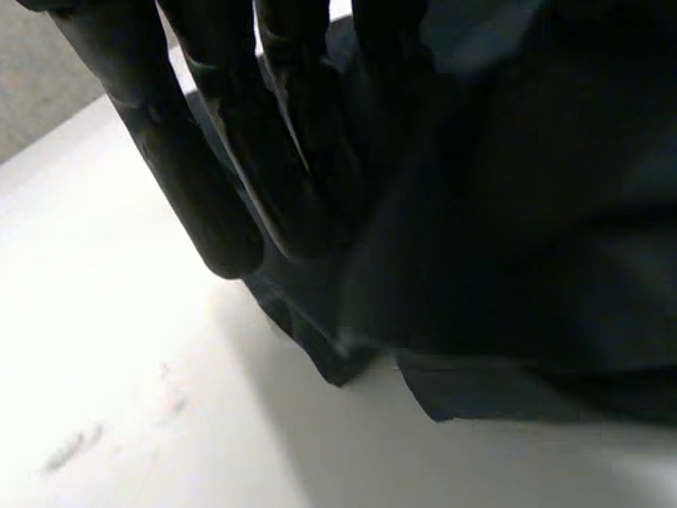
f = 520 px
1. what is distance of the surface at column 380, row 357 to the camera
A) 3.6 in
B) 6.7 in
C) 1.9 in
B
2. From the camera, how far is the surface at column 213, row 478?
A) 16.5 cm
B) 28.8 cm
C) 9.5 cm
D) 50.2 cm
A
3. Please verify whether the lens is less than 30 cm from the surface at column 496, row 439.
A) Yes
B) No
A
